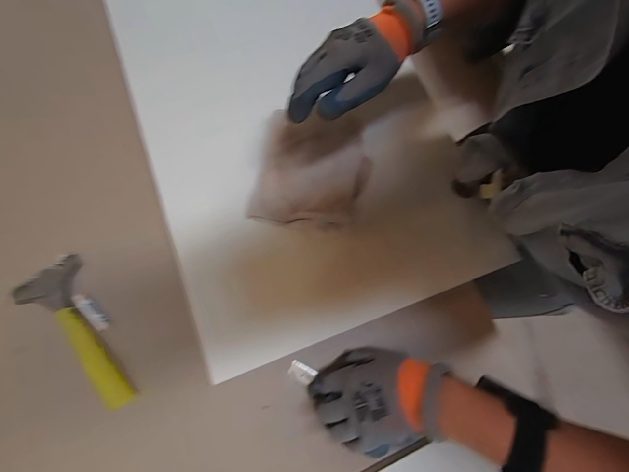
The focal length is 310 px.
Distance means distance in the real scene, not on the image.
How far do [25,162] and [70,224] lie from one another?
0.449m

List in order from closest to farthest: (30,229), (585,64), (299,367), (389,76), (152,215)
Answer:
(585,64)
(389,76)
(299,367)
(30,229)
(152,215)

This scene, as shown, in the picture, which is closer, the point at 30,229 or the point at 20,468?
the point at 20,468

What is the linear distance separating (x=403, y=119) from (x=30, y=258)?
2.322 meters

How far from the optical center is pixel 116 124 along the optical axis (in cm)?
170.8

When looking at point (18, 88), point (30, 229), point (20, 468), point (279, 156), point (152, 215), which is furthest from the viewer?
point (152, 215)

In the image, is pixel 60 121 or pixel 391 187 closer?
pixel 391 187

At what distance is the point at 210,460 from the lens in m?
1.942

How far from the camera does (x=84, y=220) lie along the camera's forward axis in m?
1.968

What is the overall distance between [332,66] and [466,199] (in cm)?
26.5

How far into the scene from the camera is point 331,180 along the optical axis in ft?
1.446

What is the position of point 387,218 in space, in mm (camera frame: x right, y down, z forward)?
(102, -24, 442)

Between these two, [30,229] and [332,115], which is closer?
[332,115]

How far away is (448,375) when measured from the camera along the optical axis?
0.990 ft

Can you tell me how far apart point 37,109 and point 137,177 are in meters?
0.620

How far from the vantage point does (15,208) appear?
1.702m

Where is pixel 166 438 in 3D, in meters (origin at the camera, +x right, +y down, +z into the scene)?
(-0.944, 1.295, 1.999)

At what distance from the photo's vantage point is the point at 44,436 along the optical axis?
1.677 m

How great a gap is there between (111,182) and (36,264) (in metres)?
0.670

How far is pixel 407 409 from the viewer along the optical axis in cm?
29.6

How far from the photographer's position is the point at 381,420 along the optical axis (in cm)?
30.6

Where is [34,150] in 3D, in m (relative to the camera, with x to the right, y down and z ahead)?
(-1.417, -0.434, 1.586)

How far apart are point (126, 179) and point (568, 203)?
2.274 metres
